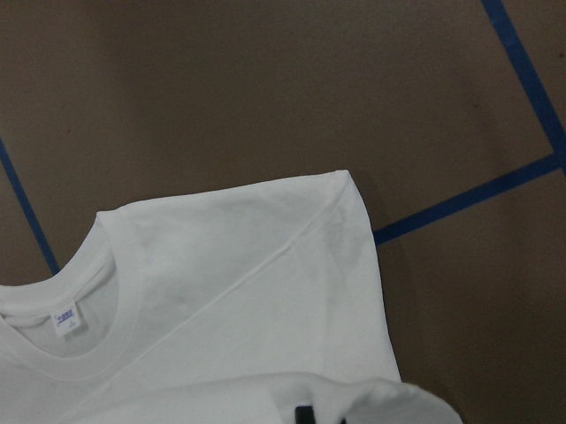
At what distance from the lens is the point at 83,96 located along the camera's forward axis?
34.0 cm

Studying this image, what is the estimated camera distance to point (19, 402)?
38.6 cm

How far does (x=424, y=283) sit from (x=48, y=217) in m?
0.319

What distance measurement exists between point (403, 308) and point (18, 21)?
39.6 cm

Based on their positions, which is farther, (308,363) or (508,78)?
(308,363)

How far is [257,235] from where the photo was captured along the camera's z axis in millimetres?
306

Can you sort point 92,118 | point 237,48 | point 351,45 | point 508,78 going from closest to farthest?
point 508,78 < point 351,45 < point 237,48 < point 92,118

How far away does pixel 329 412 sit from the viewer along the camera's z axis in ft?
0.574

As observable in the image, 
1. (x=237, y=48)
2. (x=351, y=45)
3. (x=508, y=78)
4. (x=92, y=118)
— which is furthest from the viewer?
(x=92, y=118)

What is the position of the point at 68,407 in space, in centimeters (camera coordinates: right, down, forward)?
(-19.6, 17.9, 37.0)

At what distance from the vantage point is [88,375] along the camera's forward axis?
0.361 m

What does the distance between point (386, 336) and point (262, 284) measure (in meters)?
0.096

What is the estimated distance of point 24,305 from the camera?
0.375 metres

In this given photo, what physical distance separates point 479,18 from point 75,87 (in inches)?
12.19

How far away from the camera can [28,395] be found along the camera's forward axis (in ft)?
1.254

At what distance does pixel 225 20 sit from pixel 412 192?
183 mm

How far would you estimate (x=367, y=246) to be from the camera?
11.09 inches

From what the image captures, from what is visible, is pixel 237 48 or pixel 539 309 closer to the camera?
pixel 539 309

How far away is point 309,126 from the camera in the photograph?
291mm

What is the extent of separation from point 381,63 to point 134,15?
0.644ft

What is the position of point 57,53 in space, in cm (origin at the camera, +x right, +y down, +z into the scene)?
(-19.0, -13.3, 34.3)

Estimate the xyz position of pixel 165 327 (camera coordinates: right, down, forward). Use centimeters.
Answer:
(-9.6, 9.5, 33.4)
